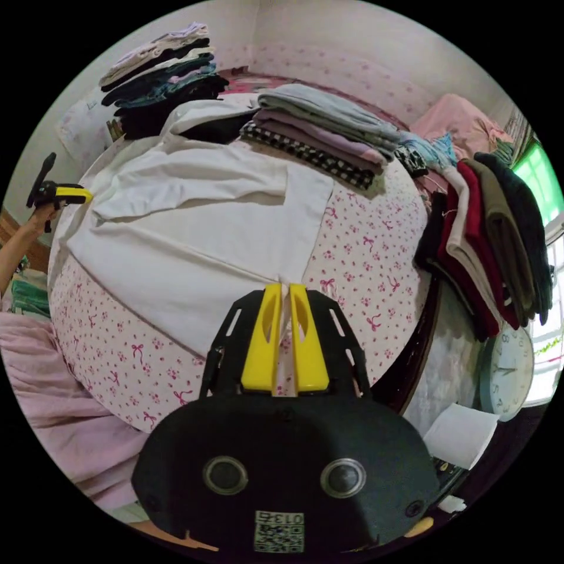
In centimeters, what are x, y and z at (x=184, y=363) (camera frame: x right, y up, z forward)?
(-15.8, -13.1, 22.0)

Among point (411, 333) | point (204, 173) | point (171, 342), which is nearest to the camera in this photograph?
point (171, 342)

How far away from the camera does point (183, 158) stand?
1.179 ft

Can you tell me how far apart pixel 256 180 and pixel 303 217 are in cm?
15.1

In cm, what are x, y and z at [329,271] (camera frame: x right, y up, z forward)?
(9.1, 2.1, 30.7)

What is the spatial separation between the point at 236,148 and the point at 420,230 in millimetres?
607

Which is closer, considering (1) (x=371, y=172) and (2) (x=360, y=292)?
(2) (x=360, y=292)

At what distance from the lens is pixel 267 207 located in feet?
1.089

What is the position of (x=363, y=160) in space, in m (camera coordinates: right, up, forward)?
(0.212, 0.316, 0.332)

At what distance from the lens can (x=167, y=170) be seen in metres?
0.341

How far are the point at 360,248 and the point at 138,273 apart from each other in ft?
1.521

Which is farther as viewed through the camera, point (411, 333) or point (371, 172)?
point (371, 172)

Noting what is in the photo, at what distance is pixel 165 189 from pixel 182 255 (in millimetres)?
218

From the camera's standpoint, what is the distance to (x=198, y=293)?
10.23 inches

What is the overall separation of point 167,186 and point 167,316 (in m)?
0.331

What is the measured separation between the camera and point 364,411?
4.2 centimetres

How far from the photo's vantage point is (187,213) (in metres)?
0.306

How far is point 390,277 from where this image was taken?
0.323 m

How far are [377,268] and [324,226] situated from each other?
0.484ft

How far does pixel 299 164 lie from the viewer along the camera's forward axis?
1.284ft

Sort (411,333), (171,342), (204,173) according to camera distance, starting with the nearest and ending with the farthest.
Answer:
(171,342) → (411,333) → (204,173)

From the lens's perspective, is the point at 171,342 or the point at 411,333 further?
the point at 411,333

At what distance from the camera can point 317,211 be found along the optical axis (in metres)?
0.344
